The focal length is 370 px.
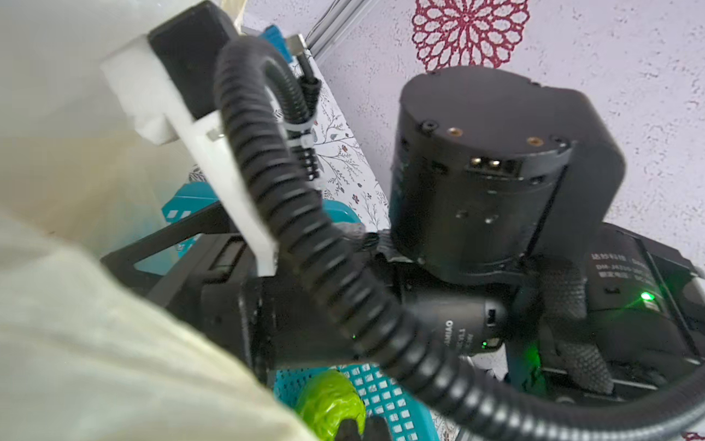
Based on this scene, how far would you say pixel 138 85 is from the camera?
12.0 cm

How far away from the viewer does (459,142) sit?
0.091 meters

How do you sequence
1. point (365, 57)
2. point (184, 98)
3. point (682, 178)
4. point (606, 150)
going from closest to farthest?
point (606, 150), point (184, 98), point (682, 178), point (365, 57)

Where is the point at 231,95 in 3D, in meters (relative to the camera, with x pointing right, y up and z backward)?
(-0.024, 0.023, -0.075)

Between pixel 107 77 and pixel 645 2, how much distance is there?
67.6cm

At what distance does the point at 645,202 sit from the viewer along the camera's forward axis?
0.539 m

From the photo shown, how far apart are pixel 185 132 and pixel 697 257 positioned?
0.690m

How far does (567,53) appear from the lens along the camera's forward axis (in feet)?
1.865

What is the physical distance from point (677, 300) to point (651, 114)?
507 mm

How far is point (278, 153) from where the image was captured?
71 mm

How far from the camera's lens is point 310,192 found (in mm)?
70

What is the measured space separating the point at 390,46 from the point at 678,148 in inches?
20.10

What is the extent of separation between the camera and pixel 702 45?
0.480 m

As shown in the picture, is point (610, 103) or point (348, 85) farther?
point (348, 85)

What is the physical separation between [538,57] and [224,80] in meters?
0.653

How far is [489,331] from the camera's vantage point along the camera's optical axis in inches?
5.72

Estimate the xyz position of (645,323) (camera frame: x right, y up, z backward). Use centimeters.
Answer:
(11.0, -3.6, -13.1)

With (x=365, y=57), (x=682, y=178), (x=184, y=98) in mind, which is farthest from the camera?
(x=365, y=57)

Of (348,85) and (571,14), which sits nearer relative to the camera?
(571,14)

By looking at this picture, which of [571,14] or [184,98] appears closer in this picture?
[184,98]

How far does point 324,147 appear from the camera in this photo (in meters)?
0.632

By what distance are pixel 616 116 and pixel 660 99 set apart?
0.055m

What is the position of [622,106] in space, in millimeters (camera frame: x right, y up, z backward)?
(411, 161, -539)
